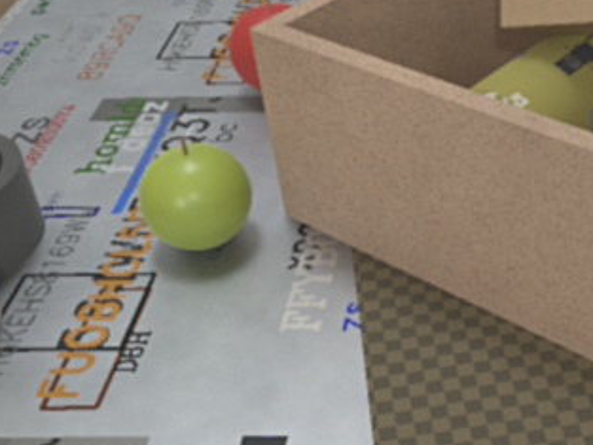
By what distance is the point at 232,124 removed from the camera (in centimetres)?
73.2

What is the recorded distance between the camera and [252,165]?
0.69 meters

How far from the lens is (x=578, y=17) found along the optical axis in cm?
56.6

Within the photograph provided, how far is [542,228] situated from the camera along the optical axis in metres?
0.48

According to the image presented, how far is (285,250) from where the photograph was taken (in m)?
0.61

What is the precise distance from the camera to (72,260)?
2.076 feet

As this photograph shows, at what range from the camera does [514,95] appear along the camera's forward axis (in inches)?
22.55
